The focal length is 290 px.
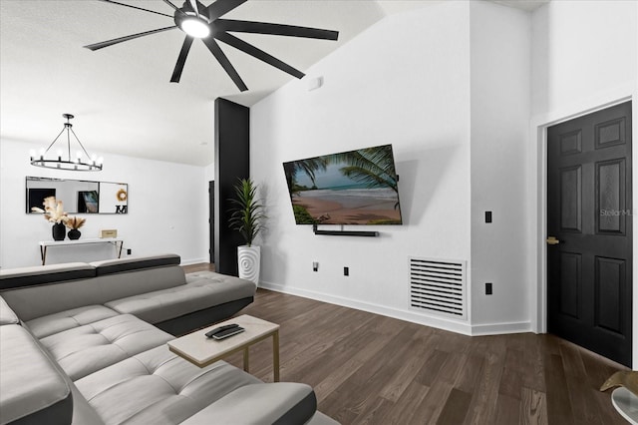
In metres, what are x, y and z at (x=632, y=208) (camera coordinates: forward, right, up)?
(2.14, 2.33, 0.03)

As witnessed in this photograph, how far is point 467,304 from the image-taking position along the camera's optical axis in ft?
9.40

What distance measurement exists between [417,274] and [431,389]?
1.37 meters

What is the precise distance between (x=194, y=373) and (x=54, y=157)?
6.15 metres

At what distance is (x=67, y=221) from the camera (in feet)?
17.4

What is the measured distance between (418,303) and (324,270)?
51.4 inches

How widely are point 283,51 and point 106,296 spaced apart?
340 centimetres

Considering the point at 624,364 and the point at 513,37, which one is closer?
the point at 624,364

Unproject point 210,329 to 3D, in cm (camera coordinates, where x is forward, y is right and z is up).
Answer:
(169, -64, -69)

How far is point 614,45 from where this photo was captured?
222cm

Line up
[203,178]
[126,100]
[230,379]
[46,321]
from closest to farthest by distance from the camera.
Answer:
[230,379] → [46,321] → [126,100] → [203,178]

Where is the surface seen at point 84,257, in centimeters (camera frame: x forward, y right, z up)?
(569, -464, -90)

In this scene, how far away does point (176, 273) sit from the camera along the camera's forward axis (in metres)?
3.08

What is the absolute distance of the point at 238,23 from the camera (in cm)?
181

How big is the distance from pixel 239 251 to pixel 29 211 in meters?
4.10

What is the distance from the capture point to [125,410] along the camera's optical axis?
1.11 m

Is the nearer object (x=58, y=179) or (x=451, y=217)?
(x=451, y=217)

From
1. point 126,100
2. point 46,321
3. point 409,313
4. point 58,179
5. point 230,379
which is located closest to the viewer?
point 230,379

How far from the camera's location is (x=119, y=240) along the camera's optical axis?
5.93 metres

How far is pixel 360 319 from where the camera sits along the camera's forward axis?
3.24 m

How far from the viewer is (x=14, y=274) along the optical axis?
2.21 metres

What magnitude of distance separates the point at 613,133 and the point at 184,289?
3.99 m

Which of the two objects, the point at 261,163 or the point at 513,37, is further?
the point at 261,163
